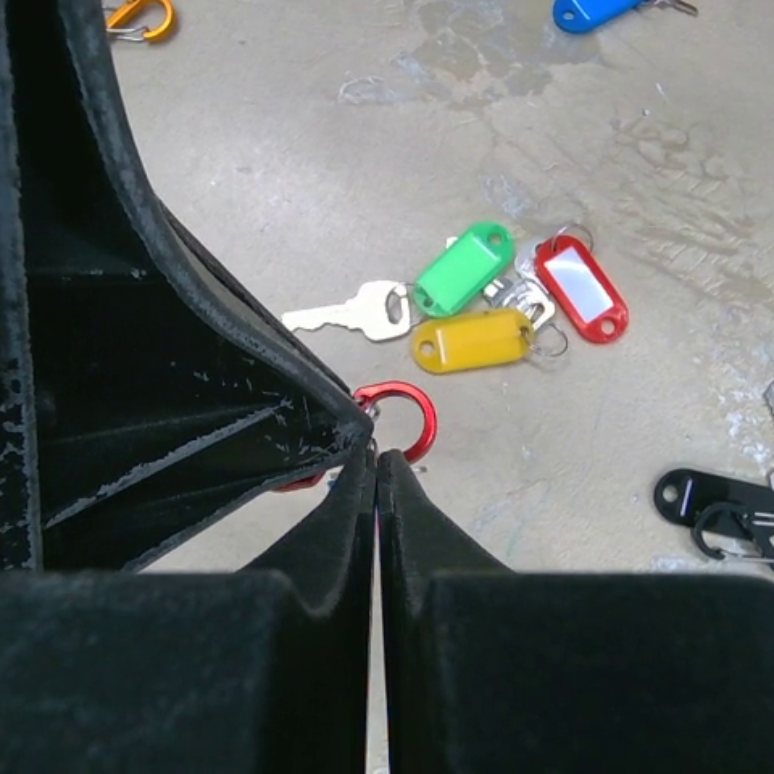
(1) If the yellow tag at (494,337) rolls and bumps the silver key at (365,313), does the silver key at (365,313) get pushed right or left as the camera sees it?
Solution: left
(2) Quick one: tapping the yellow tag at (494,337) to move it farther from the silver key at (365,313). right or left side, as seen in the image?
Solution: left
